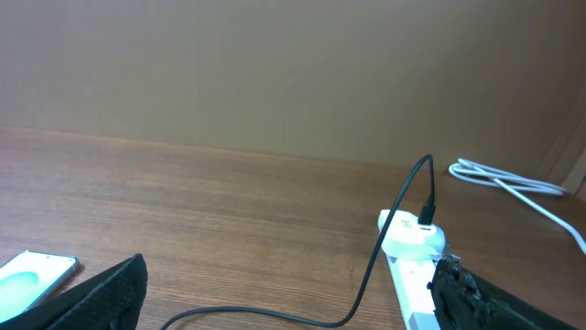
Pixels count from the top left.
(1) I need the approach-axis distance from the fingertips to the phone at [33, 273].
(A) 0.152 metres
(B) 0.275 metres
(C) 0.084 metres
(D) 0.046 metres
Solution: A
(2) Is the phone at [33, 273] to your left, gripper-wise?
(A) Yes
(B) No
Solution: A
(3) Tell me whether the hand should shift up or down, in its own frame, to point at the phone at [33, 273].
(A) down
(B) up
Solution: A
